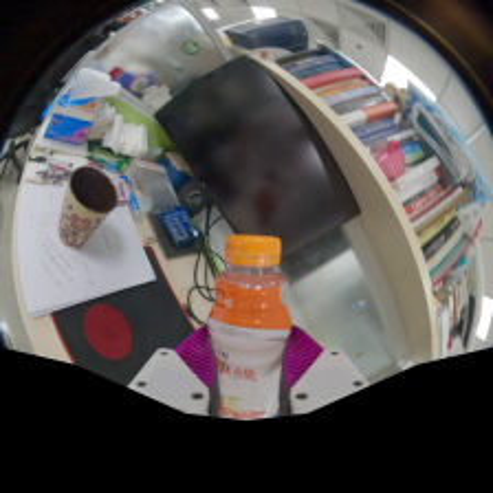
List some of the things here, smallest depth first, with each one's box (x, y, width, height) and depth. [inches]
black mouse pad: [51, 246, 143, 139]; 8.2 in
pink object: [374, 141, 31, 39]; 10.6 in
book: [339, 101, 59, 27]; 12.5 in
book: [352, 117, 44, 22]; 13.7 in
black monitor: [156, 57, 203, 198]; 17.0 in

